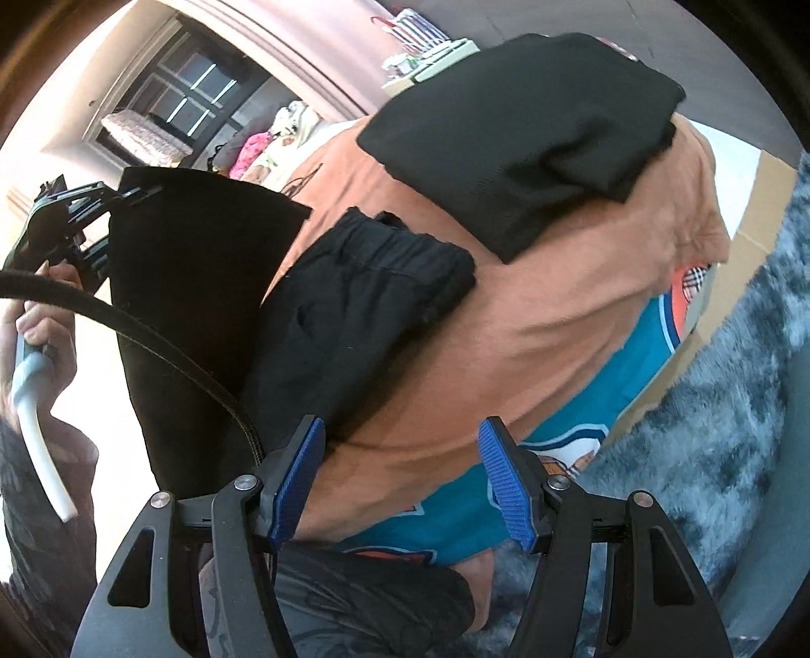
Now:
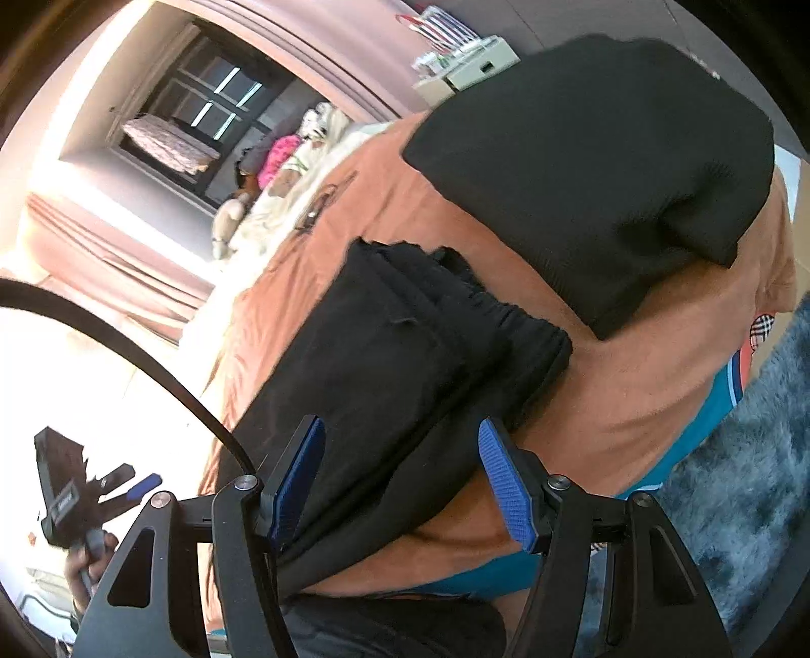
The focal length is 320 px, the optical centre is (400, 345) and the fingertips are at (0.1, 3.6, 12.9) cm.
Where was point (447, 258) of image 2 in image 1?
[386, 219]
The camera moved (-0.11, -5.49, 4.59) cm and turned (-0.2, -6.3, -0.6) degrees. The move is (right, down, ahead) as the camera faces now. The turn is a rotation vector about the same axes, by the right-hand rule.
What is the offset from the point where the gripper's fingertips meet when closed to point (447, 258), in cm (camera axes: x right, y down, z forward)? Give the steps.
Match in image 1: (386, 219)
Lens distortion: too large to triangulate
Depth ~ 22.4 cm
Right of the camera ~ 3.4 cm
Down from the camera ~ -6.3 cm
From the fingertips = (right, down, depth) - fingertips = (3.4, -6.3, 22.4) - (0.1, 3.6, 12.9) = (3.3, -9.9, 9.5) cm
Between the fingers? no
